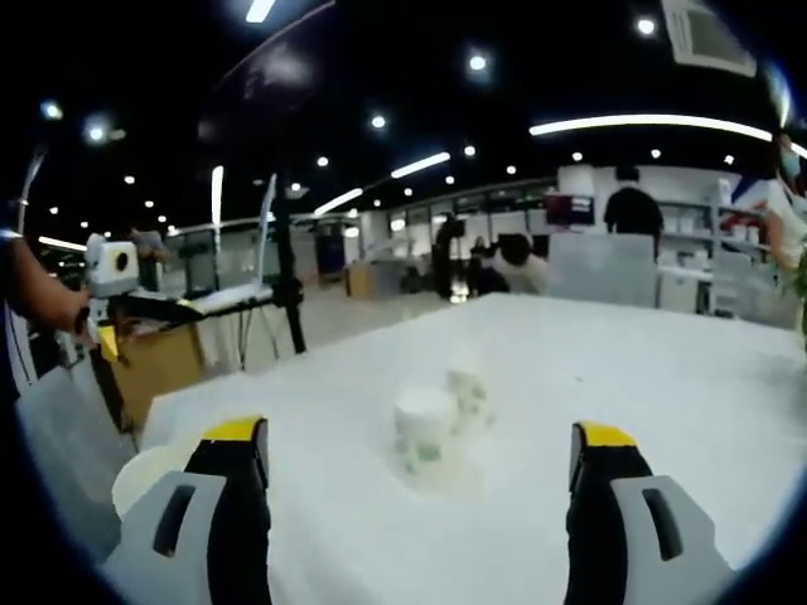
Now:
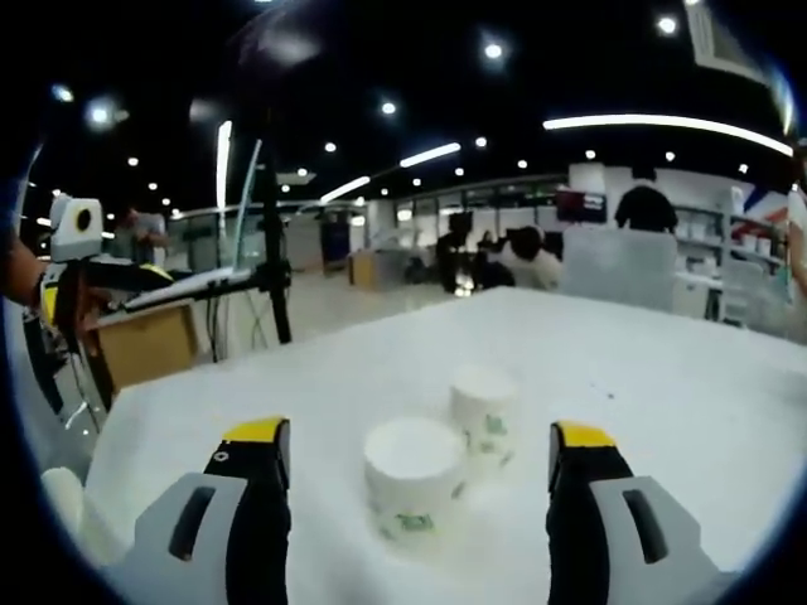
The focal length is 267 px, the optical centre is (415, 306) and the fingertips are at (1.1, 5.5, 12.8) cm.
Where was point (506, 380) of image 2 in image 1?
[498, 377]
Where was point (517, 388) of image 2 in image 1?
[508, 385]
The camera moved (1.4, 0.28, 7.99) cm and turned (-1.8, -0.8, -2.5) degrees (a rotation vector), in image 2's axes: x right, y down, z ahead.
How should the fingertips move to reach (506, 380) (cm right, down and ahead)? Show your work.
Same point in image 1: (498, 377)
Lens distortion: small
With the camera's turn undone = (498, 377) rotated by (1.8, 0.8, 2.5) degrees = (498, 372)
Shift in x = 498 - 506 = -8 px, too small to triangulate
Depth by eye ≈ 17.8 cm
Right of the camera ≈ 6.5 cm
Down from the camera ≈ 5.3 cm
Offset = (right, down, depth) - fingertips = (6.5, 5.3, 17.8) - (1.1, 5.5, 12.8) = (5.4, -0.2, 5.0) cm
Between the fingers? no
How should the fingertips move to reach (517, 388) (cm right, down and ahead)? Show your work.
Same point in image 1: (508, 385)
Lens distortion: small
With the camera's turn undone = (508, 385) rotated by (1.8, 0.8, 2.5) degrees = (508, 380)
Shift in x = 508 - 517 = -9 px, too small to triangulate
Depth by eye ≈ 16.6 cm
Right of the camera ≈ 6.9 cm
Down from the camera ≈ 5.6 cm
Offset = (right, down, depth) - fingertips = (6.9, 5.6, 16.6) - (1.1, 5.5, 12.8) = (5.8, 0.1, 3.8) cm
Between the fingers? no
